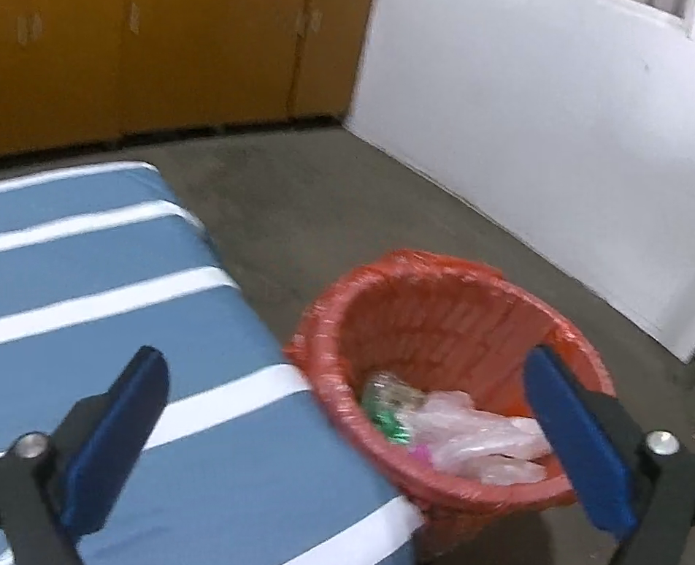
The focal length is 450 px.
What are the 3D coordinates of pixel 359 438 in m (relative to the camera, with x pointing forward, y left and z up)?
(0.285, -0.008, -0.104)

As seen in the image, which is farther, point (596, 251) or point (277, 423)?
point (596, 251)

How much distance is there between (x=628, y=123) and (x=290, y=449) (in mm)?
1431

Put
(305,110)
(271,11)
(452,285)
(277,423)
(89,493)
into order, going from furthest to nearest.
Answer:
(305,110) → (271,11) → (452,285) → (277,423) → (89,493)

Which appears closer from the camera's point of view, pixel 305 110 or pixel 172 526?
pixel 172 526

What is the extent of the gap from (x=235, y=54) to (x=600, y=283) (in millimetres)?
1682

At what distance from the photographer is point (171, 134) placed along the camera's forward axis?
1.79m

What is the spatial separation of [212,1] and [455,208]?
1.29 metres

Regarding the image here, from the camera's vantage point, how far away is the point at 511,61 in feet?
4.72

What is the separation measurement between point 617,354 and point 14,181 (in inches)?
58.62

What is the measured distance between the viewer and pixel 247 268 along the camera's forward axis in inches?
48.21

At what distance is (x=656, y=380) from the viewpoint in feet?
3.63

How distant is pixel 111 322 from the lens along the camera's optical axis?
1.042 ft

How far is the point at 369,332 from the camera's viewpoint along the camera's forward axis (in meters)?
0.45

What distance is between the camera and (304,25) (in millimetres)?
1743

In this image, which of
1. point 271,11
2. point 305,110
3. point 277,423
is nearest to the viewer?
point 277,423

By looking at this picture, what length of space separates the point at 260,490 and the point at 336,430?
0.236ft

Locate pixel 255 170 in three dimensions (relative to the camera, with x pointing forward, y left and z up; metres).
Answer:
(1.695, 0.361, 0.433)

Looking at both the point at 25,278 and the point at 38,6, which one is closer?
the point at 25,278

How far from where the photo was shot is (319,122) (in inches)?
89.31

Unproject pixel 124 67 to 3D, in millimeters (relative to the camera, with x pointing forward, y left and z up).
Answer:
(1400, 851, 786)

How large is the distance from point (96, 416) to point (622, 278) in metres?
1.60

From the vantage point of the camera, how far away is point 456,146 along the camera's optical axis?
1.76m
